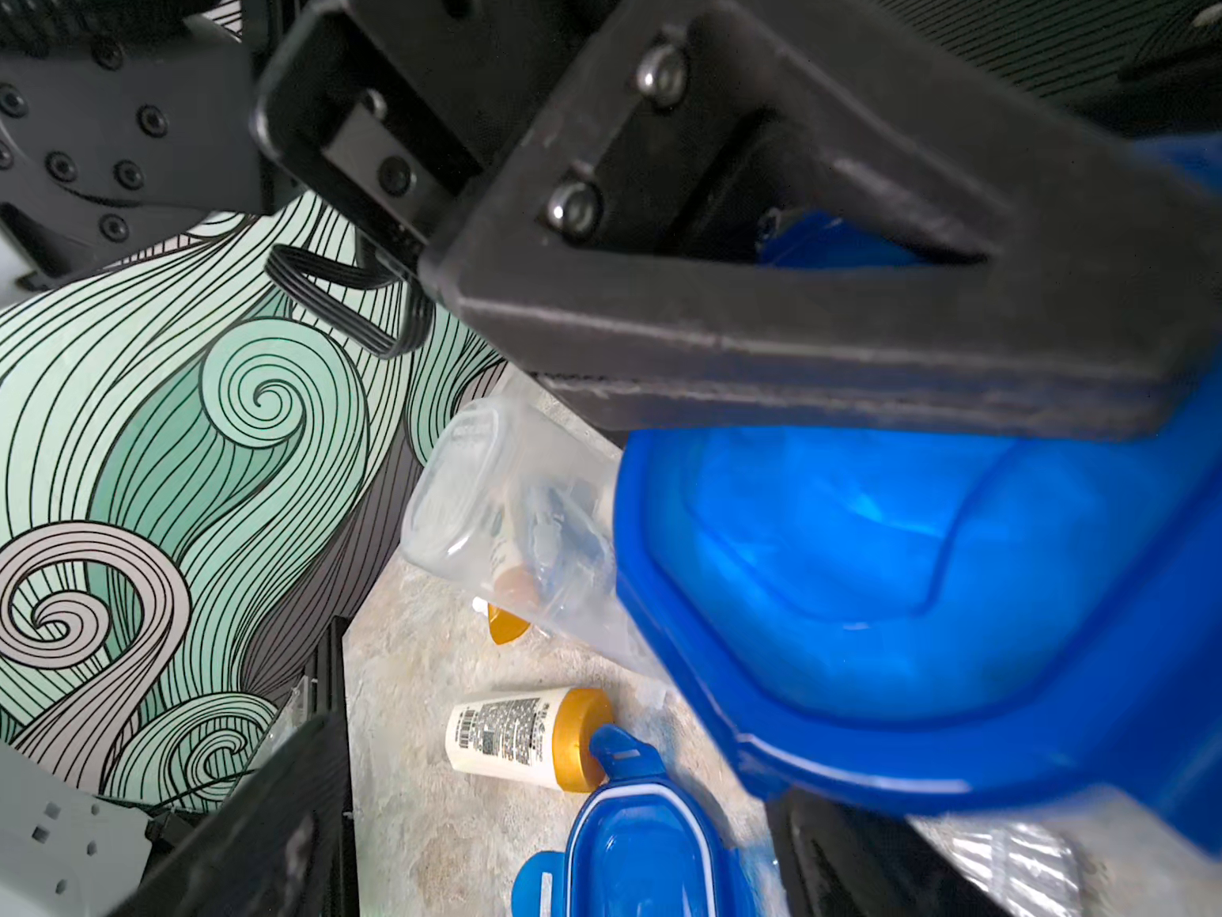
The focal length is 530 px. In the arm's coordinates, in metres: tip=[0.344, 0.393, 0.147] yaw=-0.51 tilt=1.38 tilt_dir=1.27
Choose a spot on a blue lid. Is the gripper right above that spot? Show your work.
Blue lid: at (645, 859)
Spot straight below the gripper: (885, 874)
Error right in the image ≈ -0.088 m
Error up in the image ≈ 0.015 m
Image right, in the arm's axes = (cos(yaw), sin(yaw)) = (cos(-0.51), sin(-0.51)) = (0.873, -0.488)
Image up, in the arm's axes = (-sin(yaw), cos(yaw)) = (0.488, 0.873)
Move = error right × image right + error up × image up = -0.088 × (0.873, -0.488) + 0.015 × (0.488, 0.873) = (-0.070, 0.056) m
Goal = tip + move = (0.344, 0.393) + (-0.070, 0.056) = (0.274, 0.449) m
Length of the move = √((-0.070)² + 0.056²) = 0.090 m
Lined up (within 0.02 m)? 0.090 ≥ 0.02, so no
